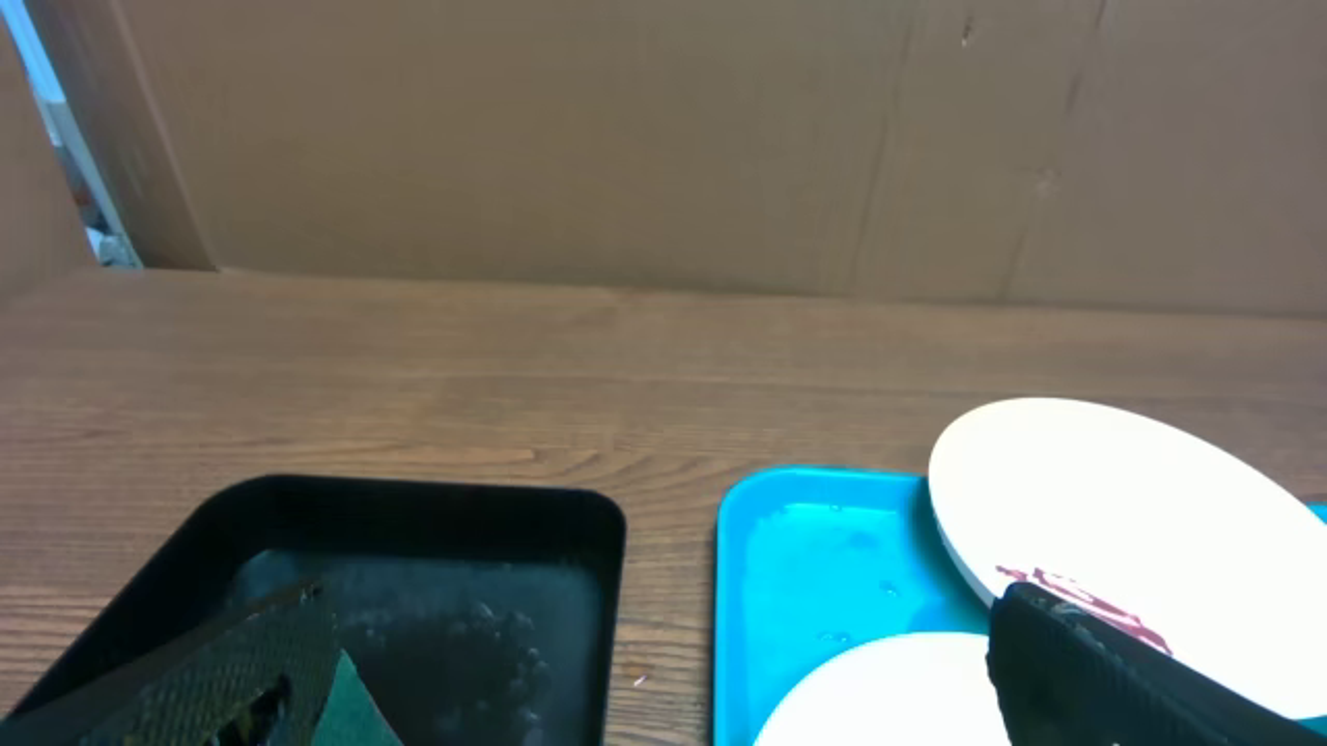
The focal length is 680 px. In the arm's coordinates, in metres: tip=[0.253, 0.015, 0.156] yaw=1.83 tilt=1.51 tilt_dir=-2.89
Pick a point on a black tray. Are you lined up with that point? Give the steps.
Black tray: at (467, 570)
Where the gripper would land if lowered vertically: below the picture
Error right in the picture: about -0.084 m
Error up in the picture: about 0.163 m
Picture right, in the arm's axes = (cos(yaw), sin(yaw)) = (cos(1.83), sin(1.83)) = (-0.256, 0.967)
Picture up, in the arm's axes = (-sin(yaw), cos(yaw)) = (-0.967, -0.256)
Move = error right * picture right + error up * picture up = -0.084 * (-0.256, 0.967) + 0.163 * (-0.967, -0.256) = (-0.136, -0.123) m
Target = tip + move = (0.253, 0.015) + (-0.136, -0.123) = (0.117, -0.108) m
Distance to move = sqrt((-0.136)^2 + (-0.123)^2) = 0.183 m
Lined up (within 0.02 m)? 0.183 >= 0.02, so no
